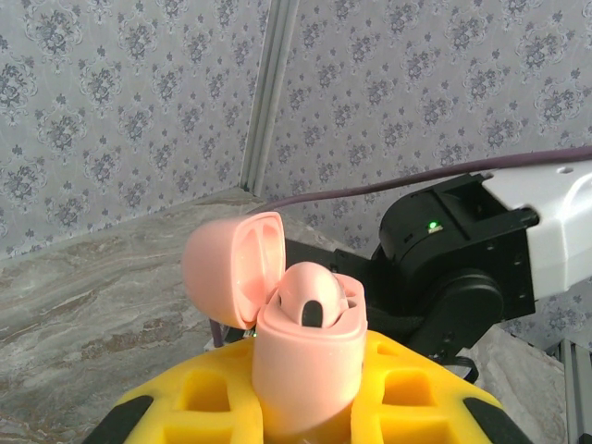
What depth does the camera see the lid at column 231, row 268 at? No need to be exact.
60 mm
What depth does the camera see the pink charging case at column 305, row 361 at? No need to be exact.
57 mm
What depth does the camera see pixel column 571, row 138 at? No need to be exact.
533 mm
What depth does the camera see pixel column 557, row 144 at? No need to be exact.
545 mm
